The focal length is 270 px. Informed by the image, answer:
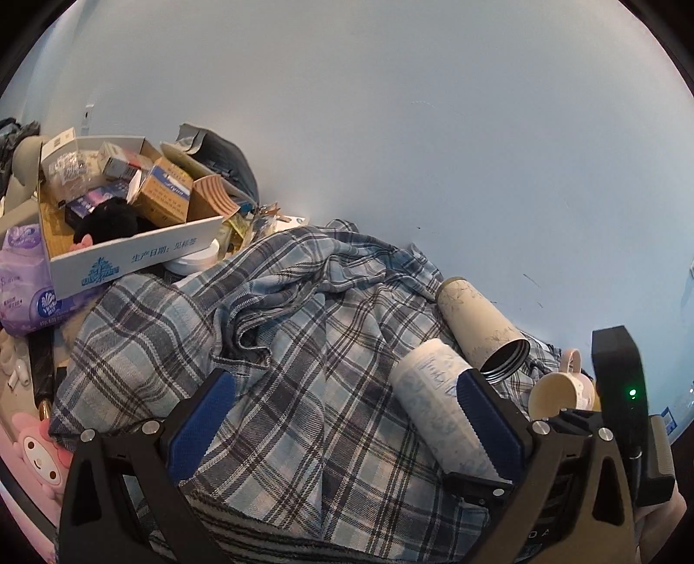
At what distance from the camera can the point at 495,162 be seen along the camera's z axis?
0.377 meters

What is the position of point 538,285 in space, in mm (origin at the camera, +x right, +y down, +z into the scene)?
(406, -16, 460)

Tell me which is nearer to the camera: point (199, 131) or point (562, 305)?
point (199, 131)

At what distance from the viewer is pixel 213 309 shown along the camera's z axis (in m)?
0.195

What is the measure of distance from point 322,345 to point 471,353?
0.638 ft

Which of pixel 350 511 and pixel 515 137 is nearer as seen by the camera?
pixel 350 511

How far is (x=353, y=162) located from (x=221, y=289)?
13.47 inches

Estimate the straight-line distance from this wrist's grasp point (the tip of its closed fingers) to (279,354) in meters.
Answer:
0.098

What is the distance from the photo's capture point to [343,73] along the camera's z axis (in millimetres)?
352

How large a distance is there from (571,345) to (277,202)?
78.8 cm

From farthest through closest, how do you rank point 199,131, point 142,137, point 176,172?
point 199,131
point 142,137
point 176,172

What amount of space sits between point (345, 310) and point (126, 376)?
0.257m

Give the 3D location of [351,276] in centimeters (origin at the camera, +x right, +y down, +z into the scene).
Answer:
(0.7, -2.3, 37.2)

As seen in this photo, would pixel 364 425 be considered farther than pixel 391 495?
Yes

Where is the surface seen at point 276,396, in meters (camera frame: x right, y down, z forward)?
(-0.053, 0.078, 0.186)

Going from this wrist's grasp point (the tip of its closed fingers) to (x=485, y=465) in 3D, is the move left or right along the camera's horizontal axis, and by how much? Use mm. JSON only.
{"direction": "right", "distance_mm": 94}

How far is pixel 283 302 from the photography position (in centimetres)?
24.0

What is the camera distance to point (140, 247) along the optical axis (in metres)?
0.166

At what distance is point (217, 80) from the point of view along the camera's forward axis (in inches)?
14.96

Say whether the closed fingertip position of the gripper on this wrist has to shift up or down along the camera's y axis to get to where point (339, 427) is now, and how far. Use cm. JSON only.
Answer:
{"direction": "down", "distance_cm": 7.6}

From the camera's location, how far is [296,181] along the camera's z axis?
470 millimetres

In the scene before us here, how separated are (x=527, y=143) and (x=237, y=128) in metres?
0.556

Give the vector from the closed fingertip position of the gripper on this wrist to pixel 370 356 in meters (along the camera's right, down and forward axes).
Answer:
(0.026, 0.034, 0.152)

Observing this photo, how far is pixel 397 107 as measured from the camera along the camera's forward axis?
0.370 meters

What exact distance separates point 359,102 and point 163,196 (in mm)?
361

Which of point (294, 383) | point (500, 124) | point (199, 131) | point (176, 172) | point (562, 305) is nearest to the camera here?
point (294, 383)

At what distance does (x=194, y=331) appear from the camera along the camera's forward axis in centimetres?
17.9
